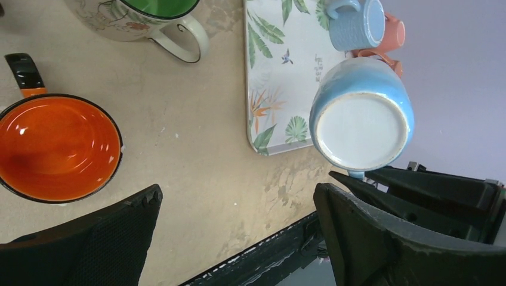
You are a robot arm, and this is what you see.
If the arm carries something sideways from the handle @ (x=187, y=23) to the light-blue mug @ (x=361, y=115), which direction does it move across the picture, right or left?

Right

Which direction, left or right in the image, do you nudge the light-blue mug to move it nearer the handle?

Left

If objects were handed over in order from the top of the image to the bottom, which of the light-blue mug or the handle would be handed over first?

The handle

